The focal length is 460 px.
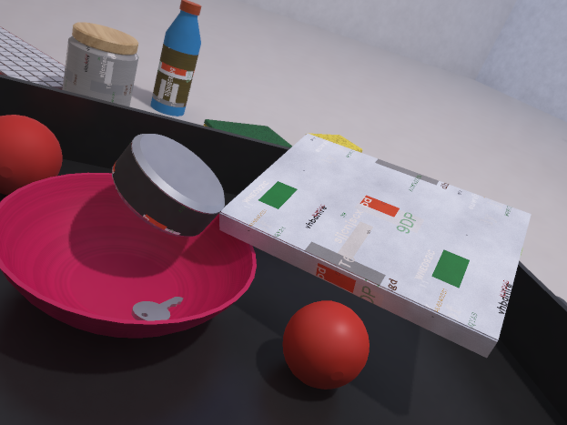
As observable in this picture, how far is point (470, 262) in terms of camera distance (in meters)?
0.34

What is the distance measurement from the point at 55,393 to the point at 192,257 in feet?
0.51

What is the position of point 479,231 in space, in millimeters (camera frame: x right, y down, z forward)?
(158, 15, 369)

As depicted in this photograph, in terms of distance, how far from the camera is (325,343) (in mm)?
297

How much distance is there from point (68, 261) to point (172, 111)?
1.388ft

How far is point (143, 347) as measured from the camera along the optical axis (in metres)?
0.31

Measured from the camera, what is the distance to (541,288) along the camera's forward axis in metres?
0.43

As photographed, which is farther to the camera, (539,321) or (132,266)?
(539,321)

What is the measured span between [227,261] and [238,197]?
5.4 centimetres

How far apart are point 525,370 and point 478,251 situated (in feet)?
0.55

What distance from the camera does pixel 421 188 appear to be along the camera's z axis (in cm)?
40.8

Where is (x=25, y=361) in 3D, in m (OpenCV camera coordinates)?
(-0.153, 0.088, 0.271)

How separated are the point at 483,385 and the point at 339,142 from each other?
480mm

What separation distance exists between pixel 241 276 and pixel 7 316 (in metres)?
0.16

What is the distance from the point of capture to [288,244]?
0.34m

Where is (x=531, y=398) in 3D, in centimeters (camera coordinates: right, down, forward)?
(21.9, 16.4, 40.1)

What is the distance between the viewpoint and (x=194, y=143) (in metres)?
0.51

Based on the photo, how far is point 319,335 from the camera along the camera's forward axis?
29.9 centimetres

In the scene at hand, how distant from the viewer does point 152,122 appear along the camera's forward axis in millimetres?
489
